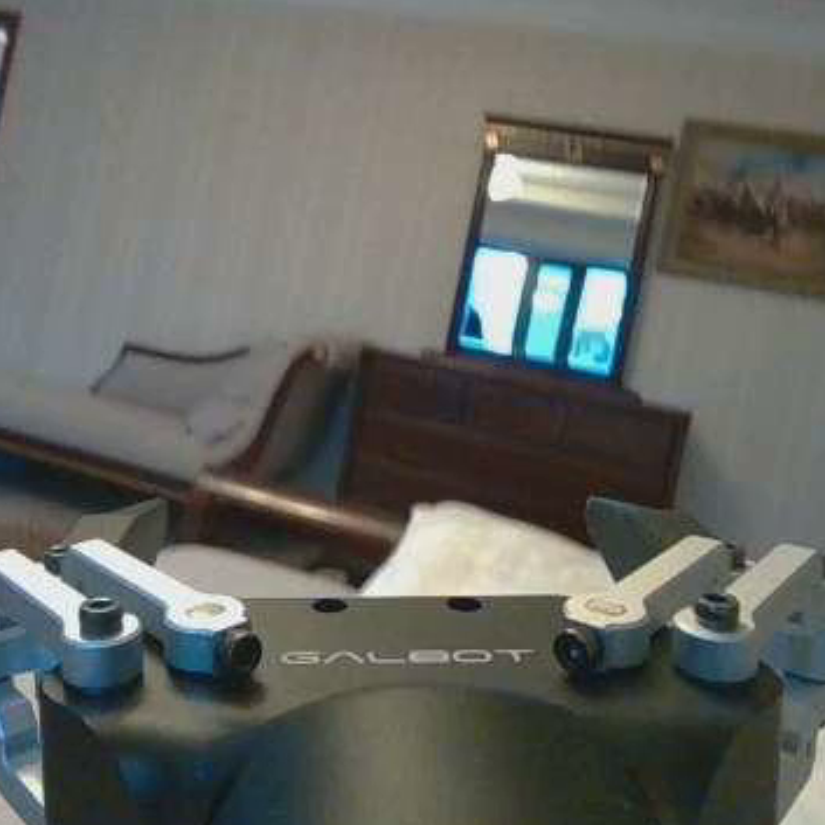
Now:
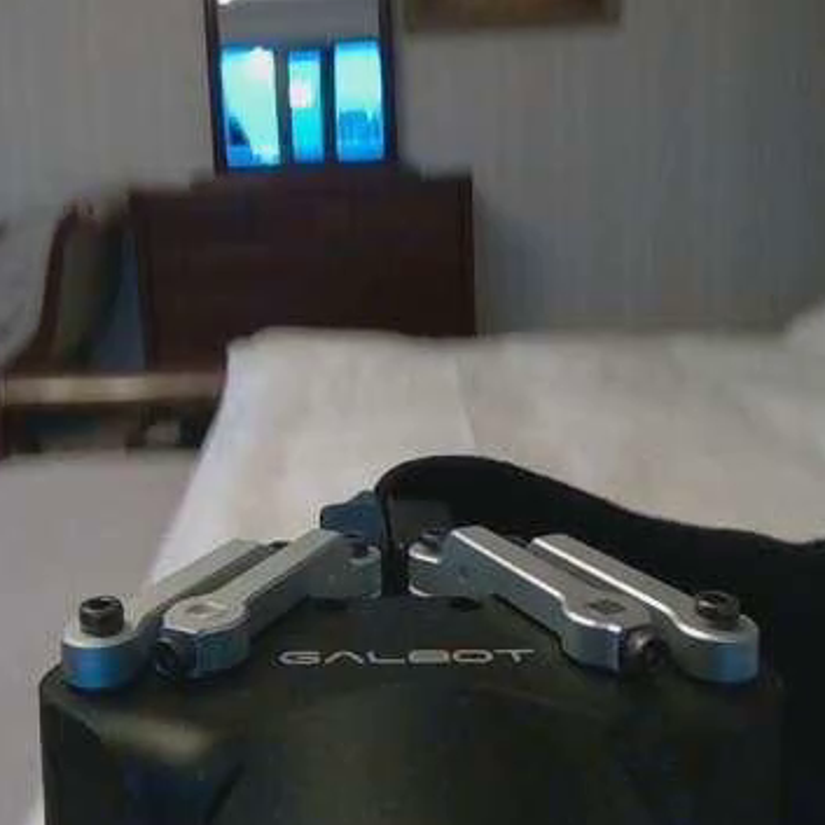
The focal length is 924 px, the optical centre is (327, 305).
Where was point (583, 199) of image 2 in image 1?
[806, 473]
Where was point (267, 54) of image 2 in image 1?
[521, 259]
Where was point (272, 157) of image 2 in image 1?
[502, 351]
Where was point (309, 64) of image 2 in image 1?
[559, 276]
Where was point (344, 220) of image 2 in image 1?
[553, 427]
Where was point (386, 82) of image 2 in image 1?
[627, 310]
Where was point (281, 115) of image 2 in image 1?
[521, 315]
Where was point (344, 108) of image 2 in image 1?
[584, 323]
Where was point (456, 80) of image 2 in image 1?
[697, 324]
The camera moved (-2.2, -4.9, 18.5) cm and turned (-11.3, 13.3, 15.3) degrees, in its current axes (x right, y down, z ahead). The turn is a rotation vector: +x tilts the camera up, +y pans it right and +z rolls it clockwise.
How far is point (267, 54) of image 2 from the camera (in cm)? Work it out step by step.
Match in image 1: (521, 259)
Lens distortion: small
Corrected for the turn = (521, 259) rotated by (11.3, -13.3, -15.3) degrees = (265, 54)
Parallax in x = 265 − 267 = -2 px, too small to triangulate
Depth ≈ 342.0 cm
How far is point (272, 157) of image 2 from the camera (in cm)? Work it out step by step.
Match in image 1: (502, 351)
Lens distortion: small
Corrected for the turn = (502, 351) rotated by (11.3, -13.3, -15.3) degrees = (270, 151)
Parallax in y = 151 − 157 = -6 px, too small to triangulate
Depth ≈ 348.4 cm
